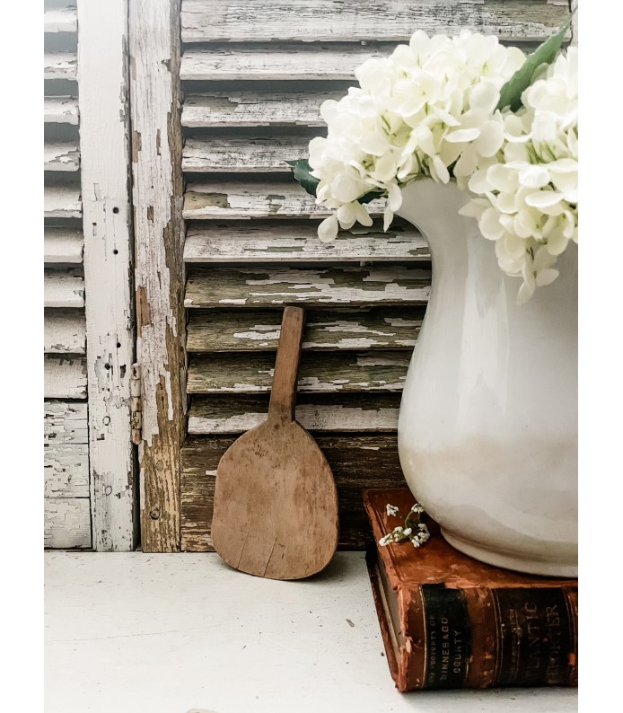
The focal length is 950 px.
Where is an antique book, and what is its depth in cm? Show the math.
Location: (464, 612)
Edge pixels: (367, 557), (575, 675)
Size in pixels = sqrt((575 - 367)^2 + (675 - 557)^2) = 239 px
True size ≈ 17.2 cm
Depth = focal length * true size / size in pixels = 950 * 17.2 / 239 = 68.4 cm
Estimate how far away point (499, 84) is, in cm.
65.7
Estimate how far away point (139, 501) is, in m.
0.934
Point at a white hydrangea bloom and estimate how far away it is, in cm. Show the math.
Location: (533, 179)
Edge pixels: (517, 301), (558, 55)
Size in pixels = sqrt((558 - 517)^2 + (301 - 55)^2) = 249 px
True size ≈ 16.3 cm
Depth = focal length * true size / size in pixels = 950 * 16.3 / 249 = 62.2 cm
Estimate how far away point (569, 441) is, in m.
0.675
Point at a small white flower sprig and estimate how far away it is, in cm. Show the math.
Location: (408, 528)
Edge pixels: (381, 537), (427, 528)
Size in pixels = sqrt((427 - 381)^2 + (537 - 528)^2) = 47 px
True size ≈ 3.8 cm
Depth = focal length * true size / size in pixels = 950 * 3.8 / 47 = 76.8 cm
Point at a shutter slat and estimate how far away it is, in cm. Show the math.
Location: (301, 244)
Edge pixels: (184, 244), (426, 246)
Size in pixels = sqrt((426 - 184)^2 + (246 - 244)^2) = 242 px
True size ≈ 22.9 cm
Depth = focal length * true size / size in pixels = 950 * 22.9 / 242 = 89.9 cm
